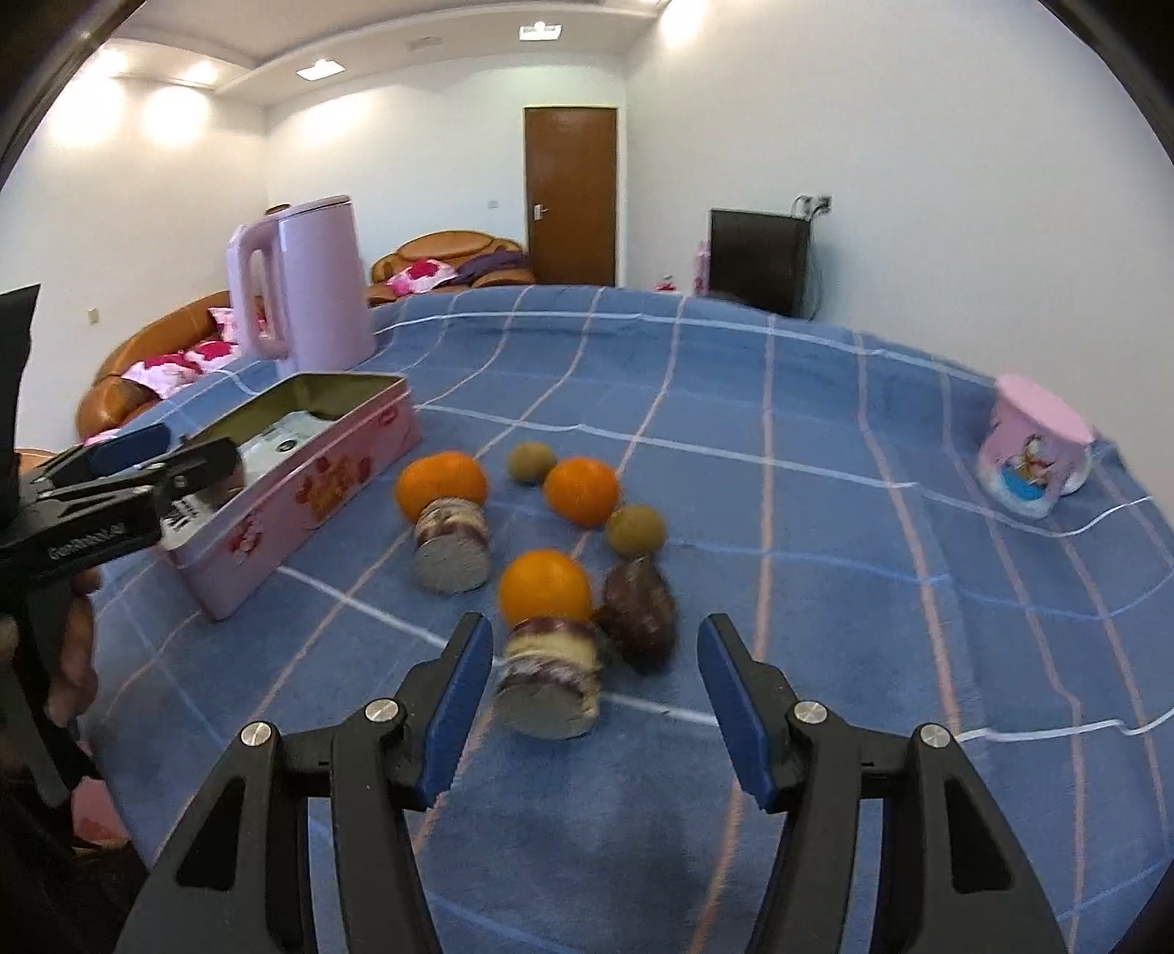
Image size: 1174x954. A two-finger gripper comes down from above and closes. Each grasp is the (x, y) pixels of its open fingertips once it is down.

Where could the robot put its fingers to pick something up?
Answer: [[476, 609], [698, 671]]

